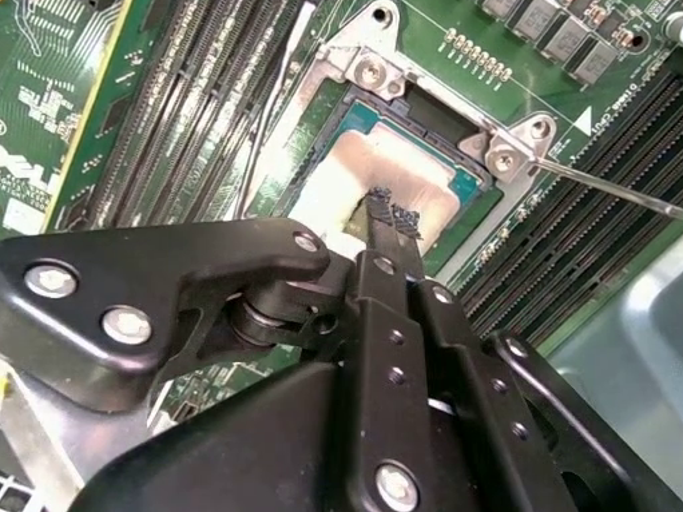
By my estimate, the cpu at x=348, y=173 is 15.7 cm from the camera.
The depth of the thin socket lever at x=647, y=201 is 11.3 cm.
Of pixel x=362, y=293 and pixel x=421, y=407, the one farther from the camera is pixel x=362, y=293.
In this image, the depth of pixel x=56, y=86 is roughly 15.4 cm.
From where the picture was taken, pixel x=340, y=473 is about 6.2 cm away.
Looking at pixel x=635, y=28 and pixel x=566, y=405, the camera sits closer to pixel x=566, y=405.
